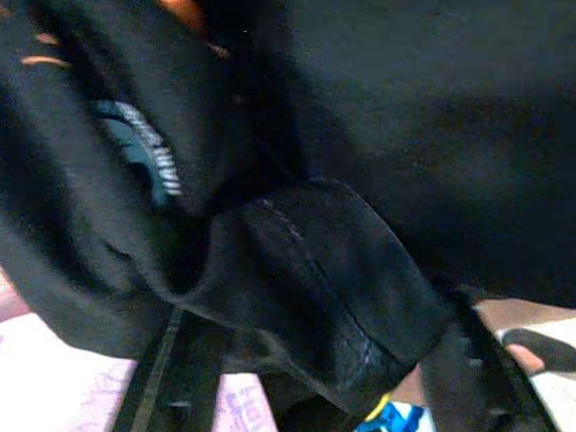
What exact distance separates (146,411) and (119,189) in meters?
0.036

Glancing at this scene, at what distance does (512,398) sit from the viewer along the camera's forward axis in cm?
6.7

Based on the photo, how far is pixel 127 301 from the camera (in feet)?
0.267

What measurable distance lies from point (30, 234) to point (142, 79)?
3.4cm

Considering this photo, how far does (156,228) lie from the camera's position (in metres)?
0.072

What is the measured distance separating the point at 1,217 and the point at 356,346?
7.1 cm

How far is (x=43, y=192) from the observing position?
0.239ft

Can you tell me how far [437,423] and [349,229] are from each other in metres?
0.045

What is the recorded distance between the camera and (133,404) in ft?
0.212

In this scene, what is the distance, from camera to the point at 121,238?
0.072m

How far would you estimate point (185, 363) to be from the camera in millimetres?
72

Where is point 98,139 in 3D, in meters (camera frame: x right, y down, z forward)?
(-0.031, -0.013, 0.069)

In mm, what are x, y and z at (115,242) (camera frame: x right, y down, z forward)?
(-30, 5, 74)

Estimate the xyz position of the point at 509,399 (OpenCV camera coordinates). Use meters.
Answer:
(0.036, 0.030, 0.067)

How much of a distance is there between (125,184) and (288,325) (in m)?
0.040

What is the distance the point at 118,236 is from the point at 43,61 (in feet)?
0.109

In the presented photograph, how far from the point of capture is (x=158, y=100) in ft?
0.248

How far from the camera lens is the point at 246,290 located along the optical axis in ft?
0.251
